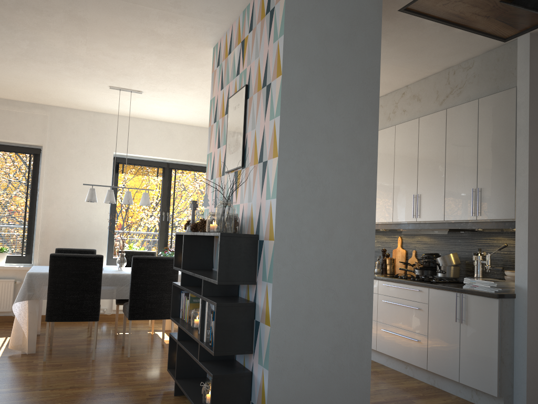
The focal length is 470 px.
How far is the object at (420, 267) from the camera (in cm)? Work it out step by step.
Edge pixels: (400, 263), (437, 264)
True size ~ 36.3 cm
Apparent size = sqrt((437 - 400)**2 + (264 - 263)**2) = 37 px
Depth = focal length * true size / apparent size = 470 * 36.3 / 37 = 461.1 cm
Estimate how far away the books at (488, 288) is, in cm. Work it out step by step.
Edge pixels: (462, 287), (514, 290)
True size ~ 39.8 cm
Apparent size = sqrt((514 - 462)**2 + (290 - 287)**2) = 52 px
Depth = focal length * true size / apparent size = 470 * 39.8 / 52 = 359.7 cm
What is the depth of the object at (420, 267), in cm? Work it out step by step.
Edge pixels: (400, 267), (436, 269)
True size ~ 36.2 cm
Apparent size = sqrt((436 - 400)**2 + (269 - 267)**2) = 36 px
Depth = focal length * true size / apparent size = 470 * 36.2 / 36 = 472.6 cm
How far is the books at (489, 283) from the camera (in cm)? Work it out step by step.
Edge pixels: (463, 281), (514, 284)
True size ~ 39.6 cm
Apparent size = sqrt((514 - 463)**2 + (284 - 281)**2) = 51 px
Depth = focal length * true size / apparent size = 470 * 39.6 / 51 = 364.9 cm
